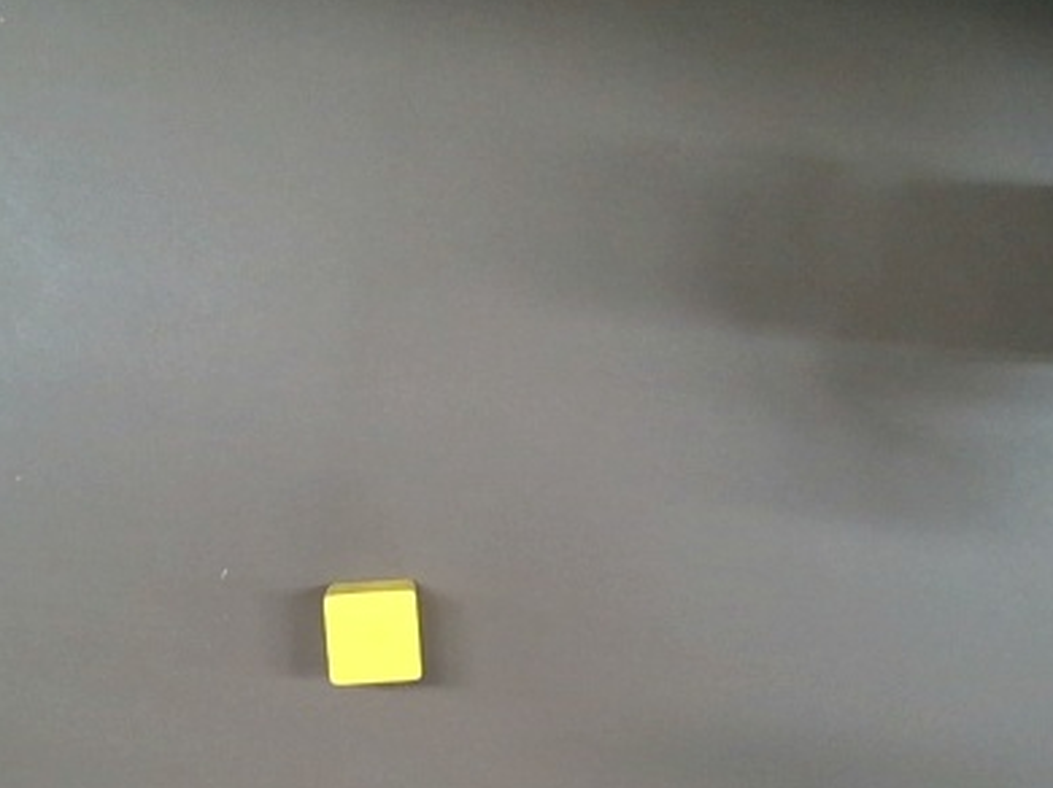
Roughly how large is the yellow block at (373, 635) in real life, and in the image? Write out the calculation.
Actual size ≈ 5.5 cm
Edge pixels: (370, 581), (376, 683)
Size in pixels = √((376 − 370)² + (683 − 581)²) = 102 px
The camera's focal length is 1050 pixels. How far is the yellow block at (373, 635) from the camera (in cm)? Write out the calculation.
Distance from the camera = focal length × actual size / size in pixels = 1050 × 5.5 / 102 = 56.6 cm
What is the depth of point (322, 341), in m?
0.592
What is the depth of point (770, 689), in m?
0.608
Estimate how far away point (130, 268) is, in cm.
58.9
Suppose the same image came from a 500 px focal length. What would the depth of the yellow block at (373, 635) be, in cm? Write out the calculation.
Distance from the camera = focal length × actual size / size in pixels = 500 × 5.5 / 102 = 27.0 cm
